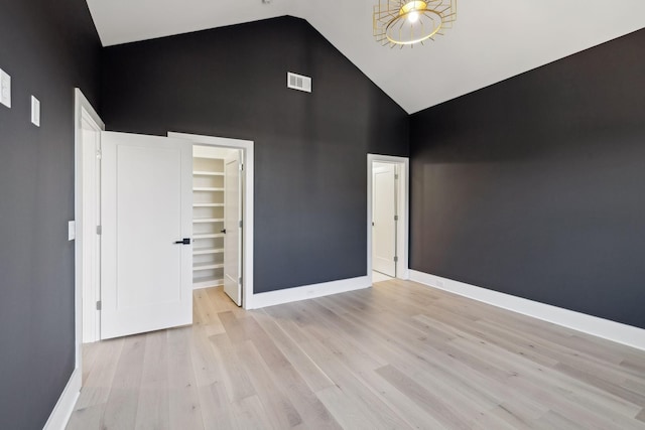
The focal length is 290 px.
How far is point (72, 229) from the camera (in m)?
2.051
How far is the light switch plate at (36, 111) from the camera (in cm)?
146.1
